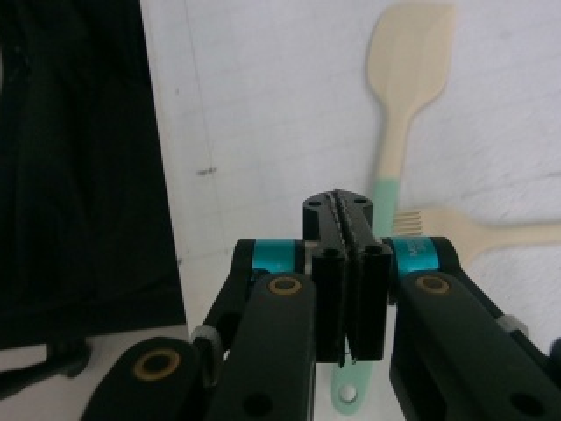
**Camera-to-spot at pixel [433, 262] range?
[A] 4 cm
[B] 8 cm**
[B] 8 cm

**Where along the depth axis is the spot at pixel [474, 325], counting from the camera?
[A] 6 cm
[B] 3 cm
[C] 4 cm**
[A] 6 cm

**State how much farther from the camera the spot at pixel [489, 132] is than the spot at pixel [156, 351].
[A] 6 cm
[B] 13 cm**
[B] 13 cm

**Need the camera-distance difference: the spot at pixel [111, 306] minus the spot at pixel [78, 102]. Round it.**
5 cm

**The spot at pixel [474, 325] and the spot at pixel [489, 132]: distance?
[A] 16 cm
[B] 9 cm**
[A] 16 cm

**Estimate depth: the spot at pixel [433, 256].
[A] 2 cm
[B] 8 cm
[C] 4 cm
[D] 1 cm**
[B] 8 cm

